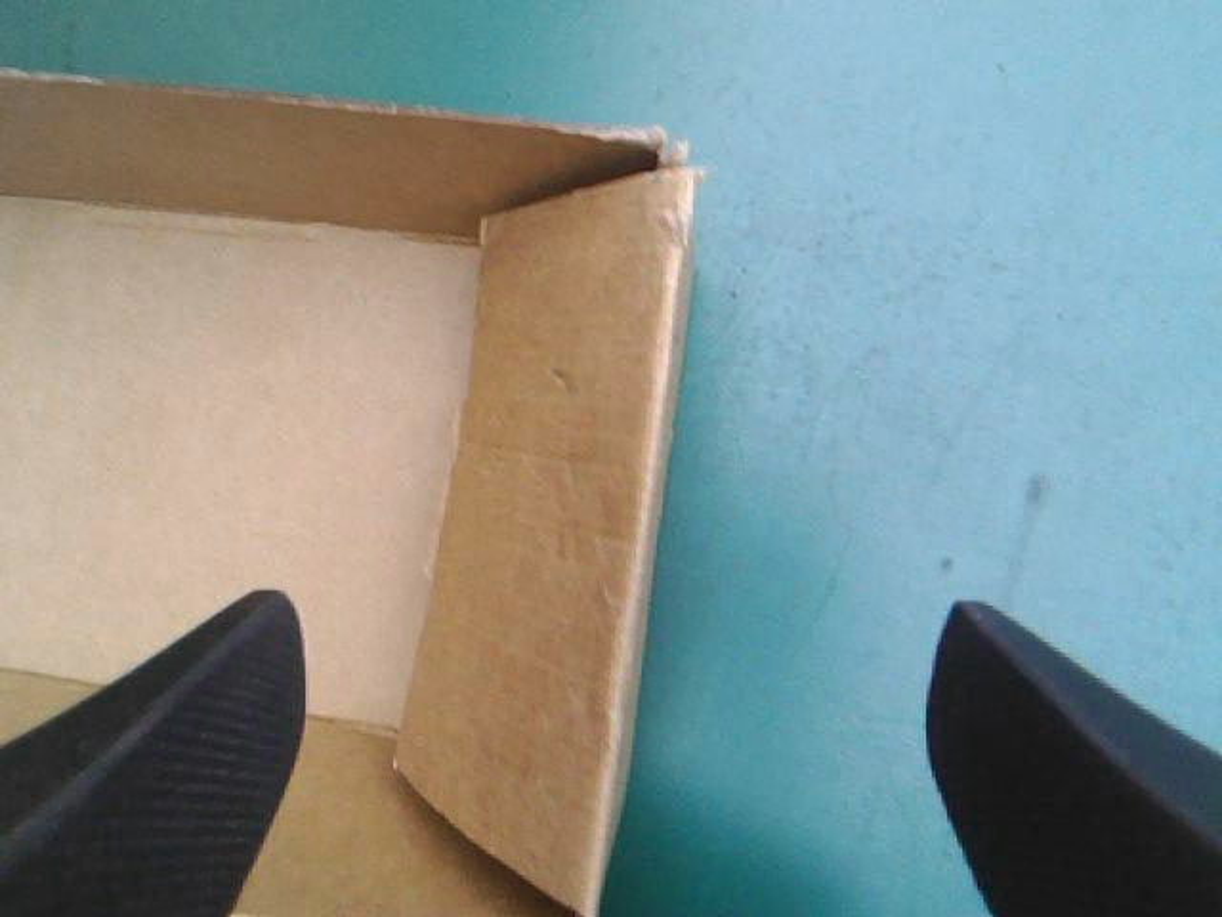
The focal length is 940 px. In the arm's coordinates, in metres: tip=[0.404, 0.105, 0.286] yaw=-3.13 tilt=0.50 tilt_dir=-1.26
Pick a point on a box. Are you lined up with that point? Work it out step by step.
Box: at (340, 354)
Spot straight below the gripper: (701, 578)
Gap right in the image ≈ -0.131 m
Gap up in the image ≈ 0.077 m
Image right, in the arm's axes = (cos(yaw), sin(yaw)) = (cos(-3.13), sin(-3.13)) = (-1.000, -0.012)
Image up, in the arm's axes = (-sin(yaw), cos(yaw)) = (0.012, -1.000)
Move = gap right × image right + gap up × image up = -0.131 × (-1.000, -0.012) + 0.077 × (0.012, -1.000) = (0.132, -0.075) m
Target = tip + move = (0.404, 0.105) + (0.132, -0.075) = (0.536, 0.030) m
Distance to move = √(0.132² + (-0.075)²) = 0.152 m
Lined up (within 0.02 m)? 0.152 ≥ 0.02, so no
